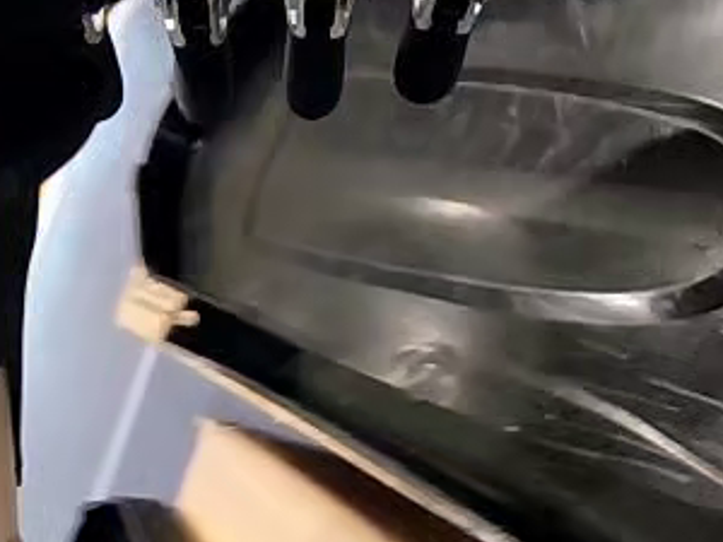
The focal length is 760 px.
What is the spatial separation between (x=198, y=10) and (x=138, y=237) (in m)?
0.29

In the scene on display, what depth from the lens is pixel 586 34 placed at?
267 millimetres

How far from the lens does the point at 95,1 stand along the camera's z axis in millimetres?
61

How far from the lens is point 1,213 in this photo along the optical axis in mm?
63

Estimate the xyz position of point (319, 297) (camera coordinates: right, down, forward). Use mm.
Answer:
(-18, 11, 317)

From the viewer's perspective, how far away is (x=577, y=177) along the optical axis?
258 millimetres

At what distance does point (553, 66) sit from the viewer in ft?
0.90

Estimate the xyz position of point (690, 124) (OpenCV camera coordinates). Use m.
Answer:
(0.096, -0.044, 0.236)

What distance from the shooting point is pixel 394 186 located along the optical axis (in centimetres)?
31.2

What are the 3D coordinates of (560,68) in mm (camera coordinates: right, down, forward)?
(68, -71, 271)

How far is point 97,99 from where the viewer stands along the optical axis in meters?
0.07

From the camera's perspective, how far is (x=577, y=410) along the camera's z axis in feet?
0.77

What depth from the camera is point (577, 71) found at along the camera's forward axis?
26.7 cm
